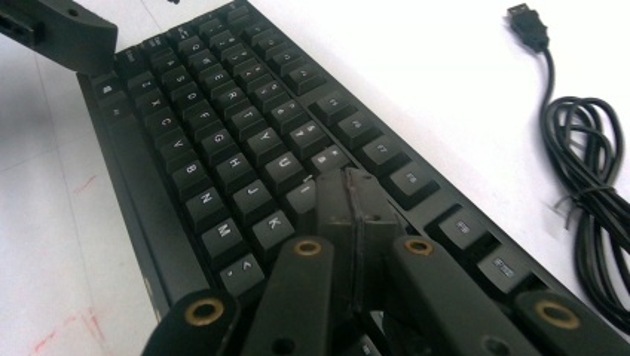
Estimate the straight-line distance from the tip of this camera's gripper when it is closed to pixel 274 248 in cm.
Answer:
3.6

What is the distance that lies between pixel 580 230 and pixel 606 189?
0.021m

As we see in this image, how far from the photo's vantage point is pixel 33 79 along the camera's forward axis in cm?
23.2

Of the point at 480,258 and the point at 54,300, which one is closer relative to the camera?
the point at 480,258

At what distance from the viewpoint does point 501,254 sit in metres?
0.116

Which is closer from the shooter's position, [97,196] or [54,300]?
[54,300]

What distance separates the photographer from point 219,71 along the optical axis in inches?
7.38

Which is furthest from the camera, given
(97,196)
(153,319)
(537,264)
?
(97,196)

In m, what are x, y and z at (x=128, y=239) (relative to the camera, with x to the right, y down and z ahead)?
(-0.090, 0.030, 0.156)

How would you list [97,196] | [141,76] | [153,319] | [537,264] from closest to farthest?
1. [537,264]
2. [153,319]
3. [97,196]
4. [141,76]

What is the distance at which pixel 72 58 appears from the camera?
17.6 cm

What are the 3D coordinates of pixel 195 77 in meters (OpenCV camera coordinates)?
(-0.071, -0.059, 0.192)

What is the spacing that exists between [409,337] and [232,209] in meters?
0.096

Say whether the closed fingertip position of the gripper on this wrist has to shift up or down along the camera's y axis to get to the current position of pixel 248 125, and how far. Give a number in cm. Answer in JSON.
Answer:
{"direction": "up", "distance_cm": 3.3}

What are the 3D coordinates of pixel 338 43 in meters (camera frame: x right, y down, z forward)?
(0.017, -0.094, 0.226)

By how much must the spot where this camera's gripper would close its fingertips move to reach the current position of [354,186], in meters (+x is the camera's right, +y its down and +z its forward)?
(0.003, -0.004, -0.019)

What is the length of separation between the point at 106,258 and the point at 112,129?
0.069m

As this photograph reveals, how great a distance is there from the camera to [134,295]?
0.141 meters

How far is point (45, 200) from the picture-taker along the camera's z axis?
172mm

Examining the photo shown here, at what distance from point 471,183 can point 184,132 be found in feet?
0.487

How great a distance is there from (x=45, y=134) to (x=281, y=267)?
8.50 inches

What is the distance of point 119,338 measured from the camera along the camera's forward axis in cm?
13.1

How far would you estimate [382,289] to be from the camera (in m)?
0.079

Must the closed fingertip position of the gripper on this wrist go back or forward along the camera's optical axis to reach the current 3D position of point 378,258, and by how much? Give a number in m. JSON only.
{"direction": "back", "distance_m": 0.034}

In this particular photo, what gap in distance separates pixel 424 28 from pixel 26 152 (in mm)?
270

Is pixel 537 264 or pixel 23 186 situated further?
pixel 23 186

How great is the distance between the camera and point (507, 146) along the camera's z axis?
0.558 ft
